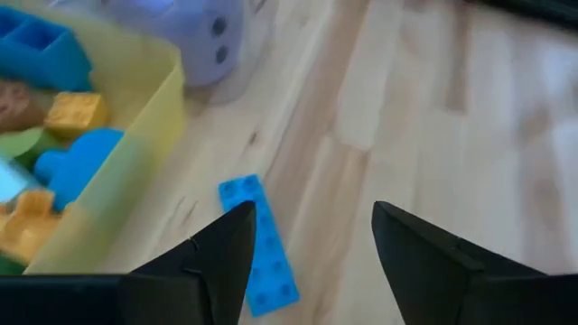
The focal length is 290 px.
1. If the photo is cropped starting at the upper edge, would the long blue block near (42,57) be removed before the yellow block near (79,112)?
yes
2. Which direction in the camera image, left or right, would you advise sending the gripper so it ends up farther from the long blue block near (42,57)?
right
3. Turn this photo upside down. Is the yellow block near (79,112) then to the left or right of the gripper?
right
